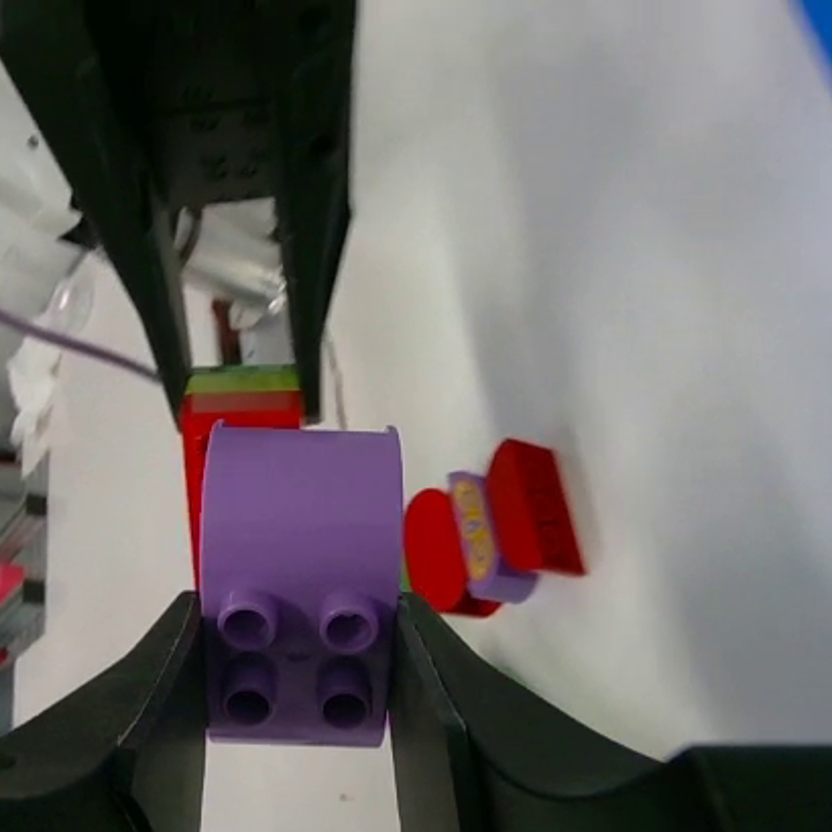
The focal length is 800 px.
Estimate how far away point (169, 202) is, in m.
0.259
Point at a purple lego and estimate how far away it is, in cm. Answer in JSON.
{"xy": [302, 523], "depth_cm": 12.4}
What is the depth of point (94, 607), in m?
0.774
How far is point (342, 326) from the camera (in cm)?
53.7
